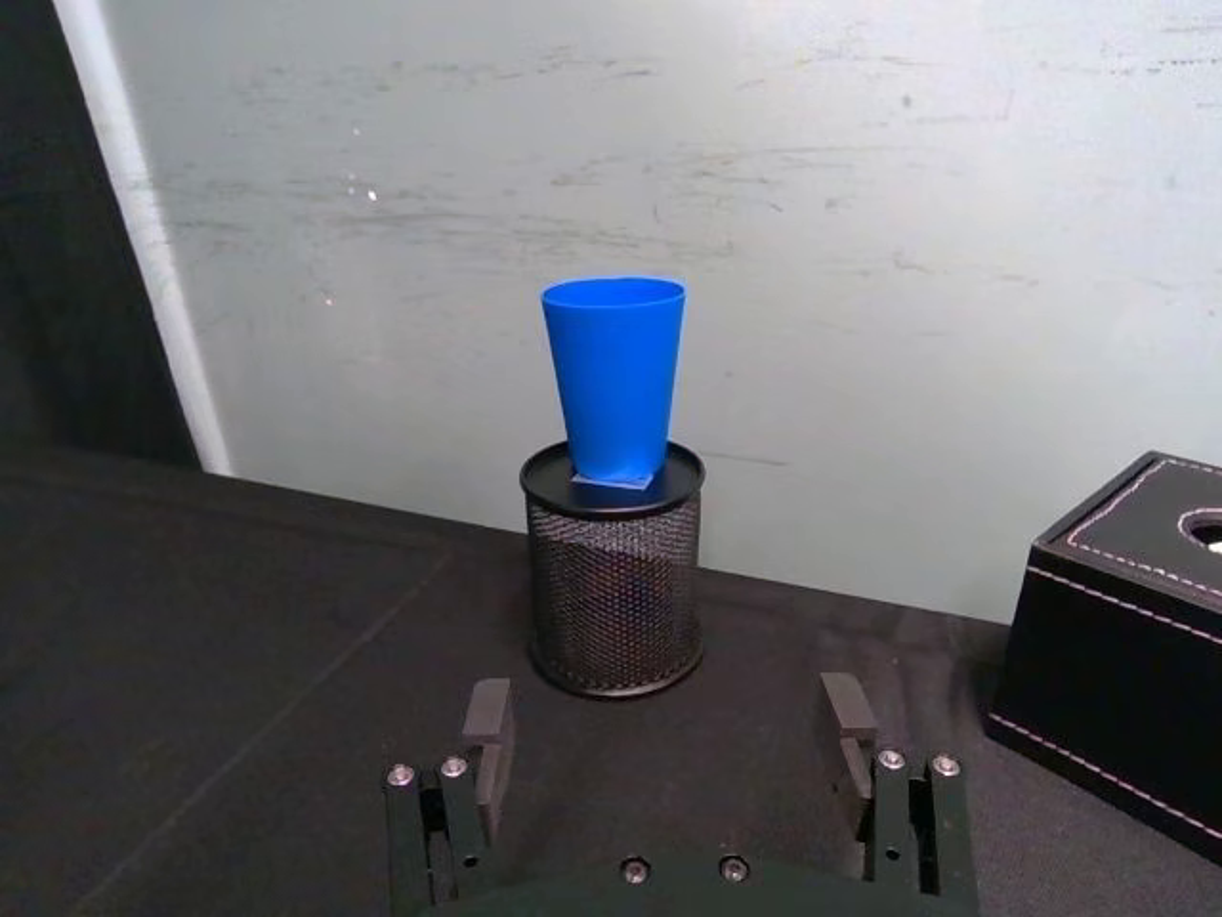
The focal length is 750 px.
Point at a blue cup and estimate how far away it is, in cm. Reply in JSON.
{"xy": [615, 371], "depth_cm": 31.1}
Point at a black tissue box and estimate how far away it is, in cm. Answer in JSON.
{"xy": [1127, 648], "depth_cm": 26.2}
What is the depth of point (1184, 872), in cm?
25.9
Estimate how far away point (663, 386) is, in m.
0.33
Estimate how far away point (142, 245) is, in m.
0.91
